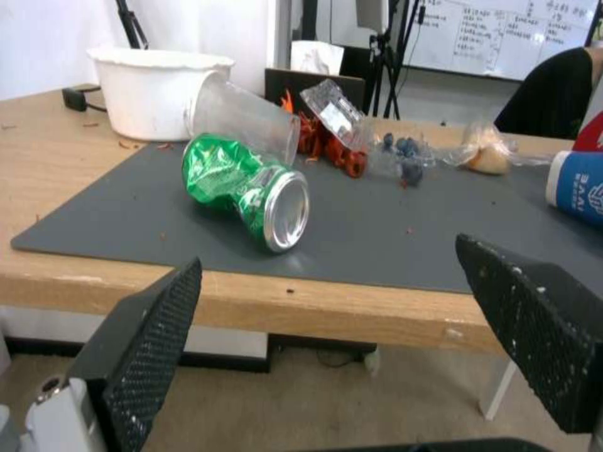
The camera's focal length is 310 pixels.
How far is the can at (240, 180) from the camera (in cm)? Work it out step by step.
Physical size ≈ 14.0 cm
Edge pixels: (187, 145), (306, 224)
Size in the image = sqrt((306 - 187)^2 + (224 - 145)^2) = 143 px
Depth = focal length * physical size / size in the image = 310 * 14.0 / 143 = 30.3 cm
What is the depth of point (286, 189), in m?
0.25
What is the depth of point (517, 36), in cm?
233.2
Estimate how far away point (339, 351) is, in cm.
125.1
